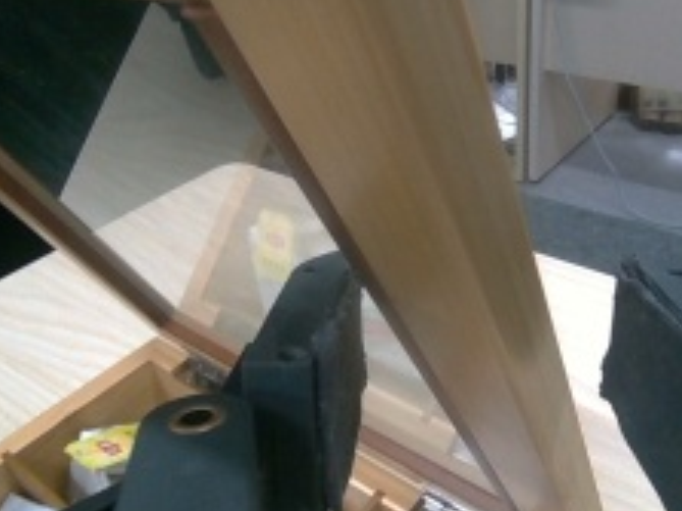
From where this photo was taken, how far away is the spot at (4, 414)? Answer in centimeters.
41.8

How far do you reckon the spot at (212, 466) is from the spot at (4, 414)? Answer in centimeters.
40.7

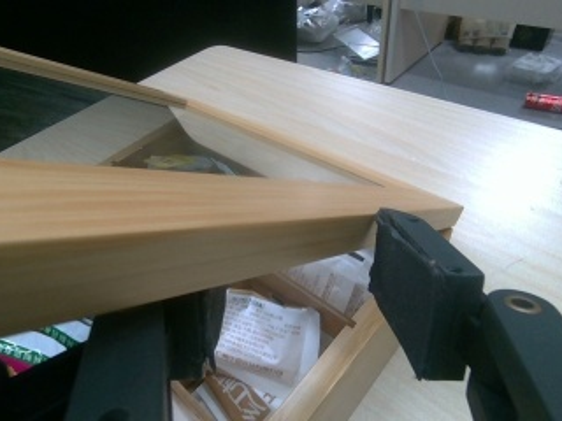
From where this photo was taken, how far away is the spot at (561, 65)? Answer in centimeters.
166.9

How far do you reckon the spot at (301, 57) is from the spot at (315, 158)? Answer in centimeters.
192.8

